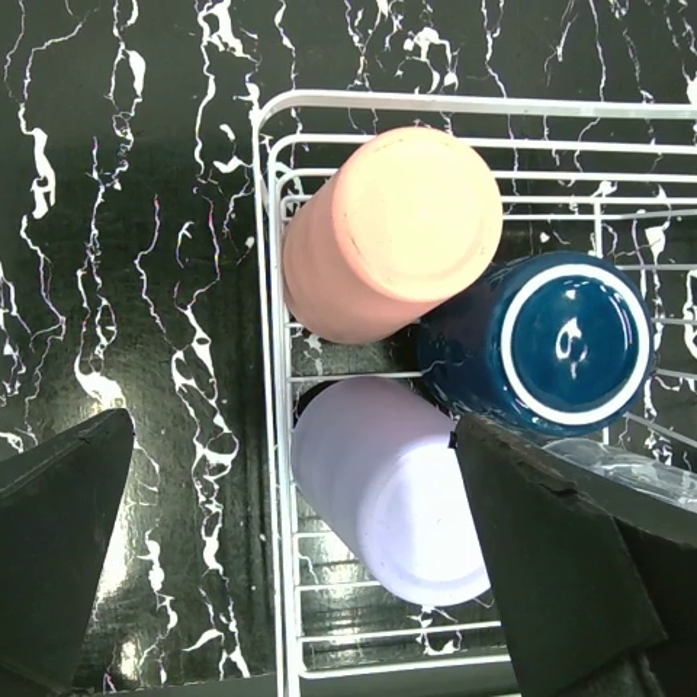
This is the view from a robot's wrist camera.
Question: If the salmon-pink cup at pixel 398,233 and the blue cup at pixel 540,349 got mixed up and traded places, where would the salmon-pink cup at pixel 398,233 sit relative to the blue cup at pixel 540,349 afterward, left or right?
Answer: Right

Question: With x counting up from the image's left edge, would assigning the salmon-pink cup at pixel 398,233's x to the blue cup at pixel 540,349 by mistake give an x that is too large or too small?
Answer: Too small

